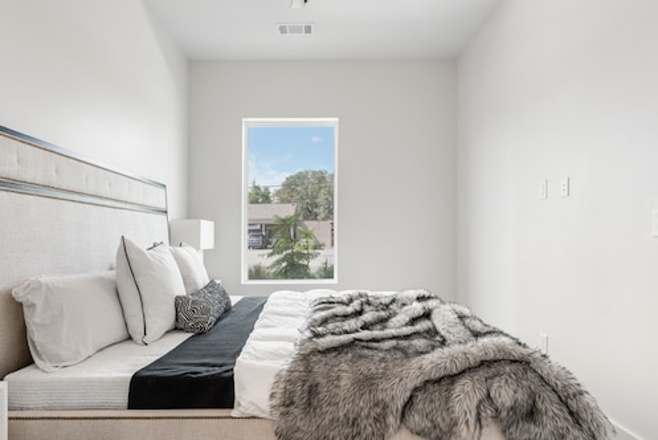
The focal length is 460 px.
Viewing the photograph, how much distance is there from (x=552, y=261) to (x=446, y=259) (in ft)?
5.97

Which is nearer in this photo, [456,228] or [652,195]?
[652,195]

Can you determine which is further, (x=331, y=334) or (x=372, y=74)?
(x=372, y=74)

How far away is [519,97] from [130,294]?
9.15 feet

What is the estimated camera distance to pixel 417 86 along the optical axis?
461 cm

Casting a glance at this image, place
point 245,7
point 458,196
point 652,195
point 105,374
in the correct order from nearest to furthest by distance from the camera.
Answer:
point 105,374 < point 652,195 < point 245,7 < point 458,196

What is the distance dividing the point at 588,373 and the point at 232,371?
192 centimetres

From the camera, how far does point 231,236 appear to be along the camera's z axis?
4.55 meters

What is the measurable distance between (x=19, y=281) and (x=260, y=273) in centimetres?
294

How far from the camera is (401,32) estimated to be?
4.04 meters

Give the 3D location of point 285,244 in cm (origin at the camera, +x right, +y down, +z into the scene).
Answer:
(-44, 25, 470)

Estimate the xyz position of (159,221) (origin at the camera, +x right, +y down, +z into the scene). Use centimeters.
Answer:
(-126, 2, 346)

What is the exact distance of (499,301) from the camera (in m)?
3.56

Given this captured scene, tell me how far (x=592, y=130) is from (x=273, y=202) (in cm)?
302

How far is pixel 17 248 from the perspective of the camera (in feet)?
5.82

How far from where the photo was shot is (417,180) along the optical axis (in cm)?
460

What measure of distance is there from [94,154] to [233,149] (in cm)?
204

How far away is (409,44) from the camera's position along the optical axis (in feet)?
14.0

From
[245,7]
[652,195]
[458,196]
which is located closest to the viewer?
[652,195]

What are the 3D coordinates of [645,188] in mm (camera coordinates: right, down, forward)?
(1371, -133, 2013)

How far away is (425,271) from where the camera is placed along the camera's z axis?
4.57 meters

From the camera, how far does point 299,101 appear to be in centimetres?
457

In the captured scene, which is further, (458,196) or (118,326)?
(458,196)
